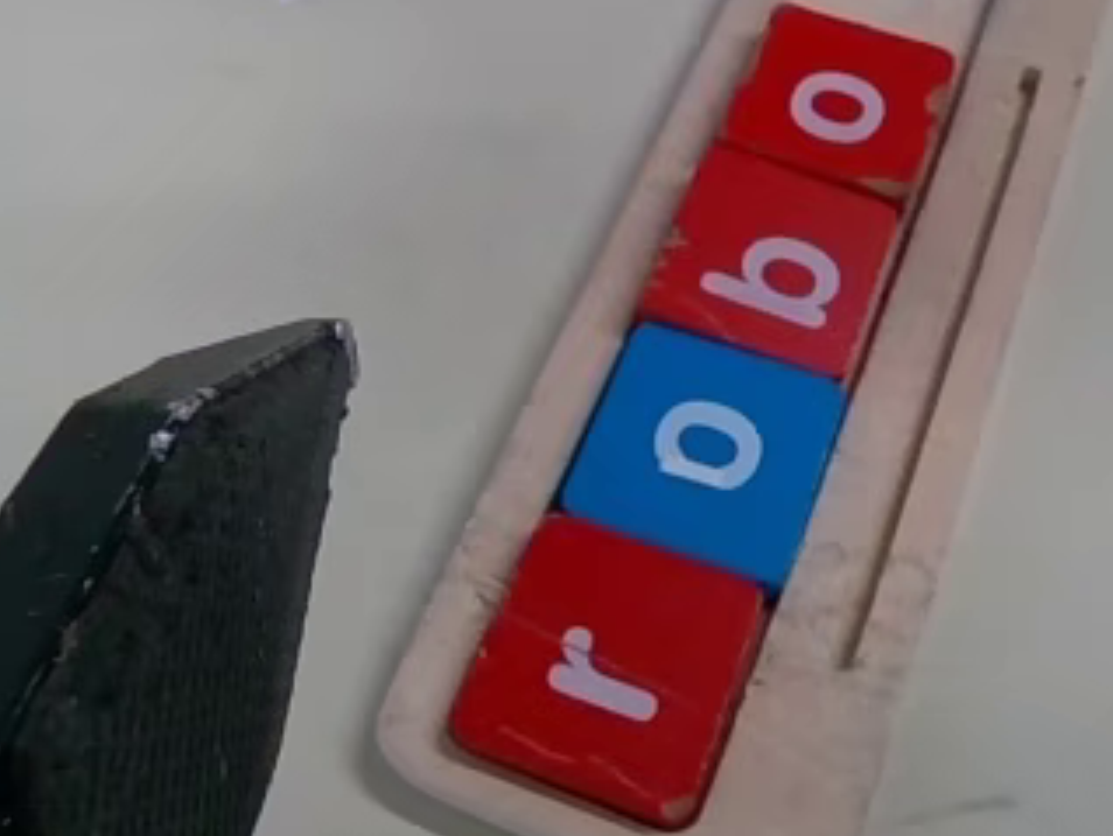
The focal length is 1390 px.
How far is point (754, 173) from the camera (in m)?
0.21
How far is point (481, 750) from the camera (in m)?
0.16
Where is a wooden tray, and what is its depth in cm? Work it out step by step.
Location: (995, 250)
Edge pixels: (560, 324), (972, 462)
Size in pixels = sqrt((972 - 560)^2 + (462 - 324)^2) = 434 px
True size: about 6.1 cm
Distance = focal length * true size / size in pixels = 1390 * 6.1 / 434 = 19.5 cm
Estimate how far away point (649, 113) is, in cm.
22.3
